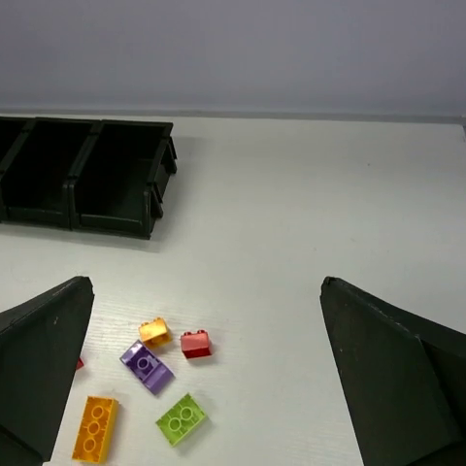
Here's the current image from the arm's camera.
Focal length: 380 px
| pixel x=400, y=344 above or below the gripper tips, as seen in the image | Below |
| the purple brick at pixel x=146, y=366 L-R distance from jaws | Left by 6.8 cm |
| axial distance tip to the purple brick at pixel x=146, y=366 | 8.8 cm |
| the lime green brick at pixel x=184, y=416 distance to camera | 40.9 cm |
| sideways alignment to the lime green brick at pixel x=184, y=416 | Left by 2.1 cm |
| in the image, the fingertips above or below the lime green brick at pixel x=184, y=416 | Above |
